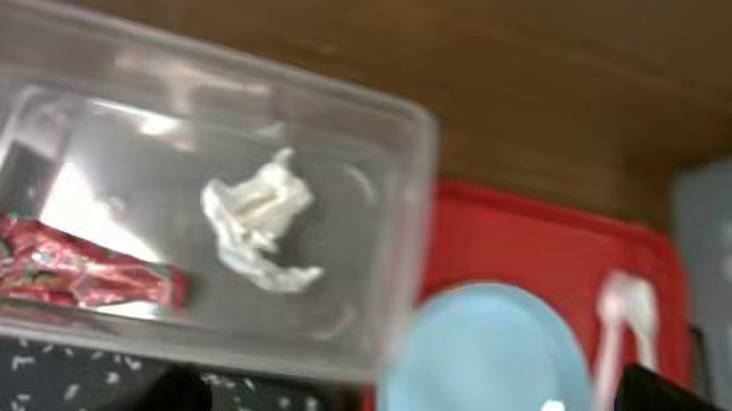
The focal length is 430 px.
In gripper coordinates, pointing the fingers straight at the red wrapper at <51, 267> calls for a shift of 9.9 inches left and 3.1 inches down.
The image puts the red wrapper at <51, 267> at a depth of 11.7 inches.
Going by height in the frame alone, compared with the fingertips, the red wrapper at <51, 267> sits higher.
